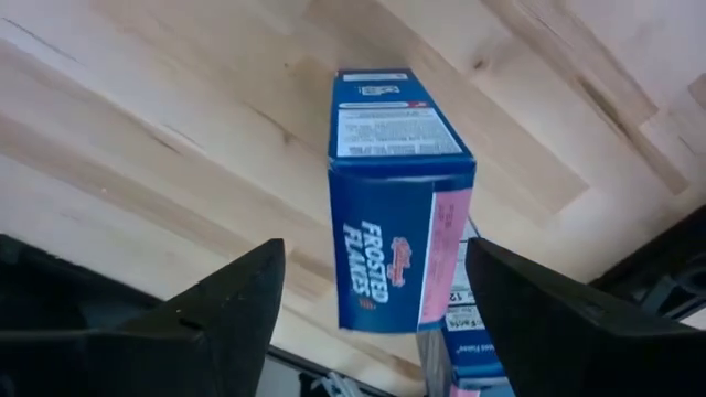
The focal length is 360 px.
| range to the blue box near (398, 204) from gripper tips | 0.7 in |
